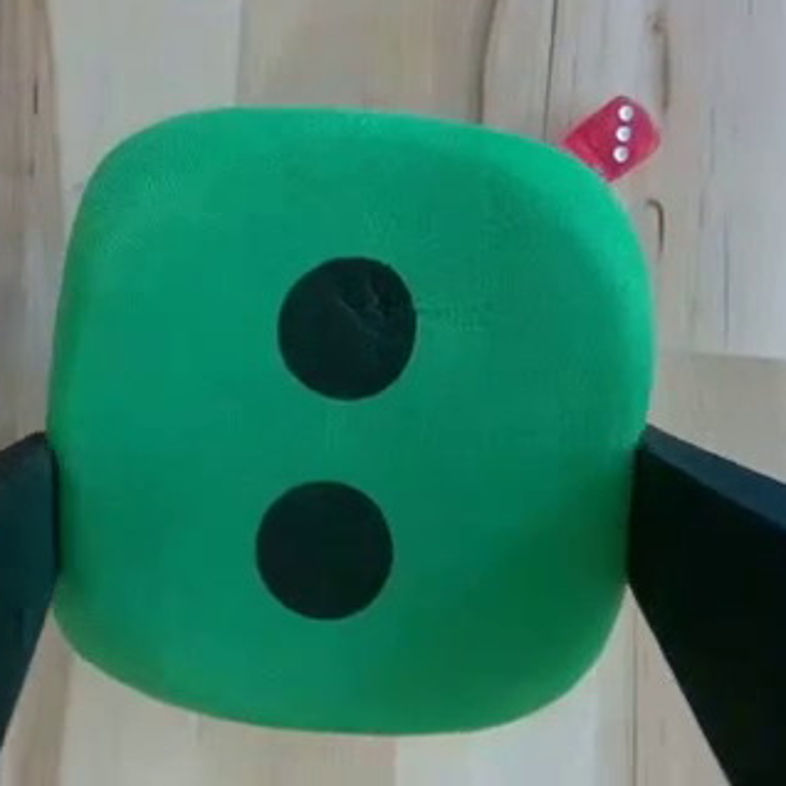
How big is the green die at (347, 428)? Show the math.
Physical size: about 7.6 cm
Edges: (324, 727), (373, 116)
Apparent size = sqrt((373 - 324)^2 + (727 - 116)^2) = 613 px
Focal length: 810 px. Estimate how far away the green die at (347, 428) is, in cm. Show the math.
Depth = focal length * physical size / apparent size = 810 * 7.6 / 613 = 10.0 cm
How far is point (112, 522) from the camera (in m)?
0.10
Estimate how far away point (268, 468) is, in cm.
9.9
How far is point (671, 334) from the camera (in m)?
0.17
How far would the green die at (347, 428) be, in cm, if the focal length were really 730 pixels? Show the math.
Depth = focal length * physical size / apparent size = 730 * 7.6 / 613 = 9.1 cm
